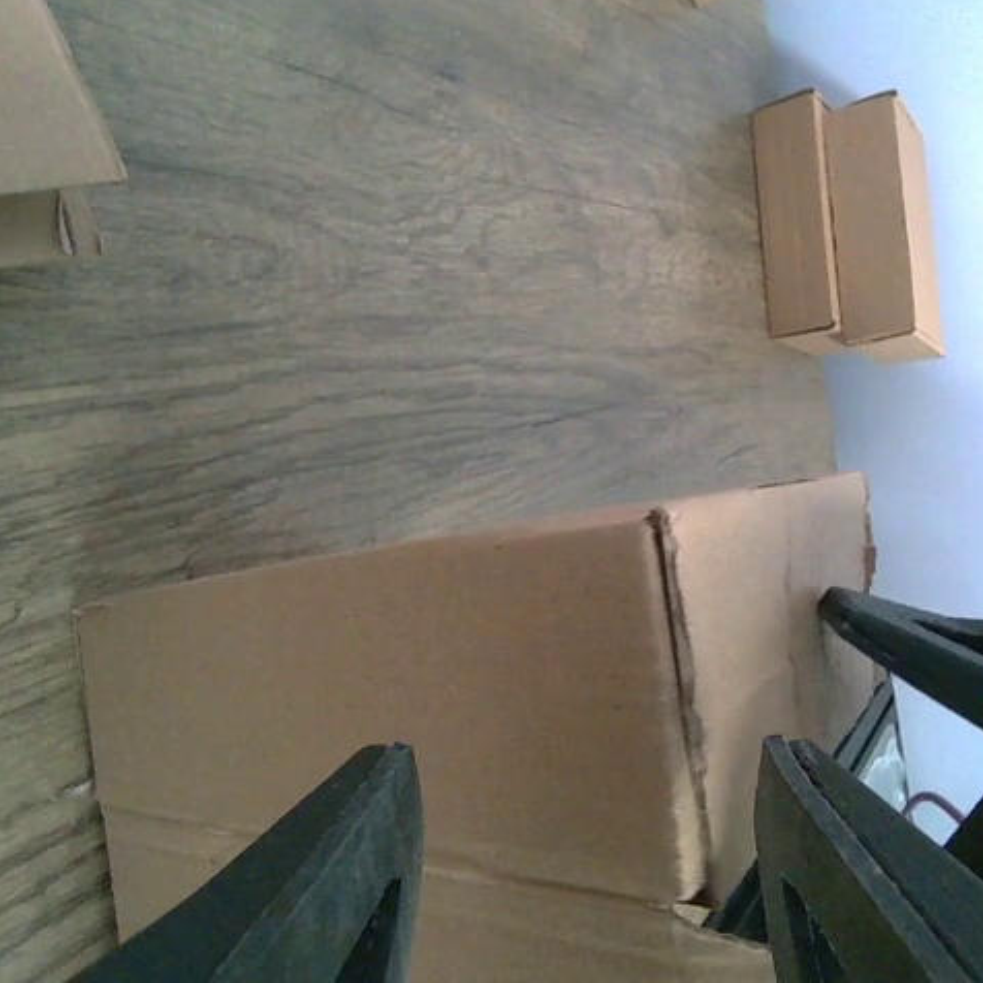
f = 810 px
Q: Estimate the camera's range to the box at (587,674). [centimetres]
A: 11.2 cm
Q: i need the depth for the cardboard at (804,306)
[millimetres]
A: 608 mm
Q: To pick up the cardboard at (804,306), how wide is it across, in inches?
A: 2.1 in
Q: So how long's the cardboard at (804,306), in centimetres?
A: 19.4 cm
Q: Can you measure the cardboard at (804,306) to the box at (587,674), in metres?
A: 0.549 m
